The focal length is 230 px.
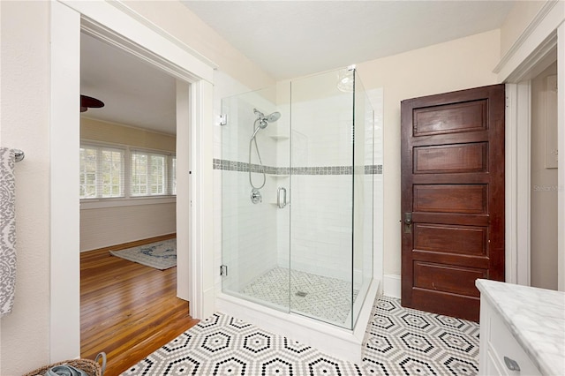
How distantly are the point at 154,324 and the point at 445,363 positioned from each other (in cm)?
212

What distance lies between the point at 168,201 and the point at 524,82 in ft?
19.7

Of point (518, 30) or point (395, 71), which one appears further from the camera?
point (395, 71)

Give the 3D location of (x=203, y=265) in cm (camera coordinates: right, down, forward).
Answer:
(-68, 66, 198)

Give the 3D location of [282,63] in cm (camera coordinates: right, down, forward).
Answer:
(-1, -144, 266)

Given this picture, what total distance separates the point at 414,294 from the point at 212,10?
2.99 m

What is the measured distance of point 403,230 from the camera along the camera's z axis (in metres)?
2.19

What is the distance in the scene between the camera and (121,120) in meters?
4.38

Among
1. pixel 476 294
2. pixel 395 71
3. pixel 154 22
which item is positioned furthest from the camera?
pixel 395 71

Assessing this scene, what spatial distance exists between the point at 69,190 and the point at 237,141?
1.39m

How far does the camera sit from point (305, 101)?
2307 millimetres

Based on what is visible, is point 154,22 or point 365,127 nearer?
point 154,22

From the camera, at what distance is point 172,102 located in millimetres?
3553

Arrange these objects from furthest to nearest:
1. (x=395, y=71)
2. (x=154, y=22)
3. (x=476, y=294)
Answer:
(x=395, y=71), (x=476, y=294), (x=154, y=22)

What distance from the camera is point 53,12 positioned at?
3.69 feet

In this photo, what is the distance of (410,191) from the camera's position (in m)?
2.16

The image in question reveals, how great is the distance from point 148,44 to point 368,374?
2.51 meters

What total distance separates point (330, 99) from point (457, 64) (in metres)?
1.25

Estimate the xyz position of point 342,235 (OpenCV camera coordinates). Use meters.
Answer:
(0.55, 0.43, 2.10)

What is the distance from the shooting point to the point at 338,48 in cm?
234

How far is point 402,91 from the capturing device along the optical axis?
240cm

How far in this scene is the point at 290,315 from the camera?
1.76 metres
